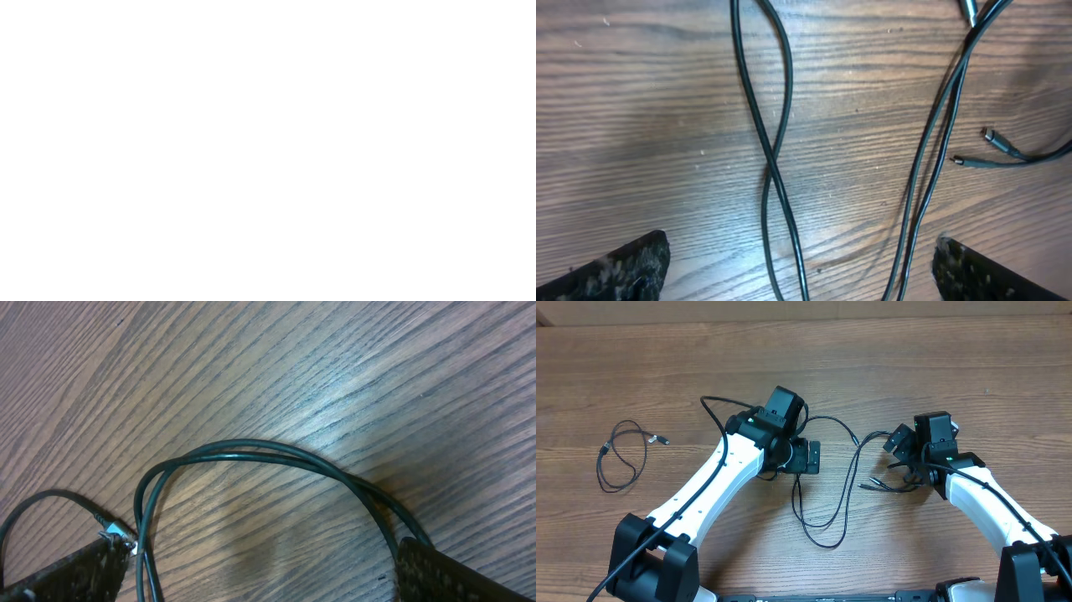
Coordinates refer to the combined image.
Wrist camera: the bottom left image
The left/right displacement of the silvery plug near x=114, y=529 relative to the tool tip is four inches left.
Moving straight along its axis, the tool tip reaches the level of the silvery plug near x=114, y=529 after three inches.
